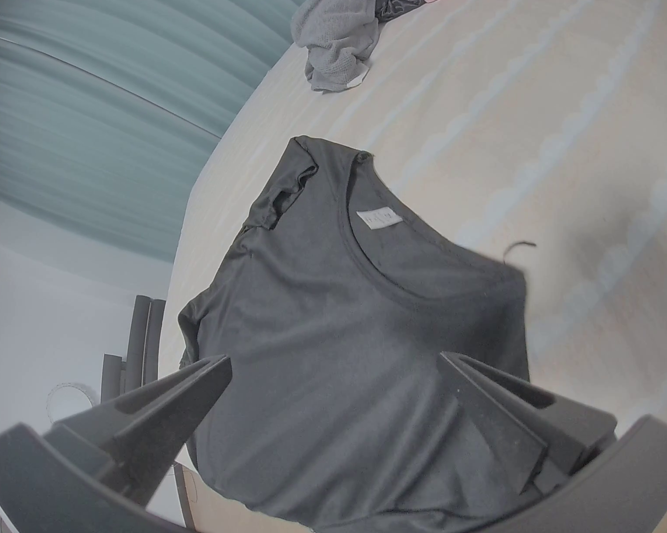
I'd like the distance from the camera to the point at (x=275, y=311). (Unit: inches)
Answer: Its depth is about 10.0in.
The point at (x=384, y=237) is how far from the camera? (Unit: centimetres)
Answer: Its depth is about 17.9cm.
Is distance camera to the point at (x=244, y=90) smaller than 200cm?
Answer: Yes.
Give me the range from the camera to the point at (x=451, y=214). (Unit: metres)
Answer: Close to 0.148m.
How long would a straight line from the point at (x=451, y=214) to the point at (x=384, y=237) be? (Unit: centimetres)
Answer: roughly 5.5cm
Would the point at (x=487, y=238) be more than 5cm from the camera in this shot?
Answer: Yes.
